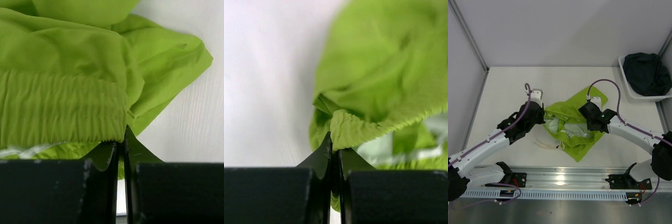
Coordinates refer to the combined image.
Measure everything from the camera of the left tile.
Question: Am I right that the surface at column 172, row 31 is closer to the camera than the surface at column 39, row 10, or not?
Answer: no

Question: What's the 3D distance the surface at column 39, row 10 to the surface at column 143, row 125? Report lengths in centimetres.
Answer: 18.0

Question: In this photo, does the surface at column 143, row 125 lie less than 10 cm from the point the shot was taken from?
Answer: no

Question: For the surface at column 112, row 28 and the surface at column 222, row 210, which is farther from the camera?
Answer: surface at column 112, row 28

